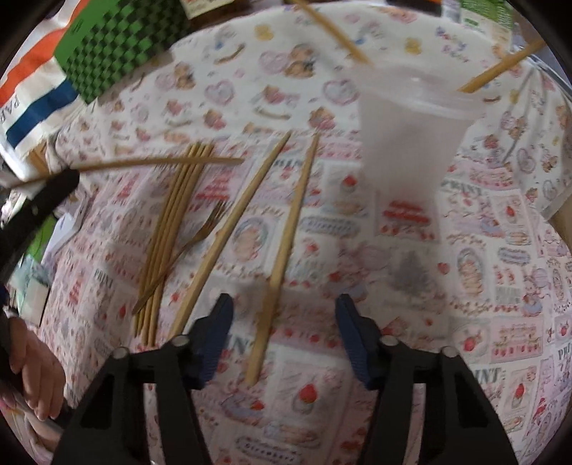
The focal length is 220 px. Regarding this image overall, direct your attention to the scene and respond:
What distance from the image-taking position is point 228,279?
15.3 centimetres

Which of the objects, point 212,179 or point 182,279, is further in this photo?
point 212,179

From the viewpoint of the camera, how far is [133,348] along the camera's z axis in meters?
0.14

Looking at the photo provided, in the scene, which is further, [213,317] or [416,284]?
[416,284]

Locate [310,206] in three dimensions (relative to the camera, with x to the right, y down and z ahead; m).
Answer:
(0.021, -0.028, 0.171)

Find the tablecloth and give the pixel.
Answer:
[482, 285]

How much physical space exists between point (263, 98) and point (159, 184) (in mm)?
160

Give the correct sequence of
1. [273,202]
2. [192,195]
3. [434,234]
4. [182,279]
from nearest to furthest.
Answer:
[434,234] < [182,279] < [273,202] < [192,195]

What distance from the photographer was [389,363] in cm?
6.5

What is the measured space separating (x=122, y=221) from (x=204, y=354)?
9.41 inches

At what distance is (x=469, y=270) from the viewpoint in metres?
0.12

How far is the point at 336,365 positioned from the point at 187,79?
29.6cm

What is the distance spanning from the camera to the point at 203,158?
235mm

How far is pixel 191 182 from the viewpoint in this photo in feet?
0.72

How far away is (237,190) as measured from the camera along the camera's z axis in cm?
19.7

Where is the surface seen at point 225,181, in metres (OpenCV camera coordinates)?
(-0.058, -0.060, 0.207)

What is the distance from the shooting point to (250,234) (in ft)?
0.56

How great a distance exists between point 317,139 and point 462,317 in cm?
21.0
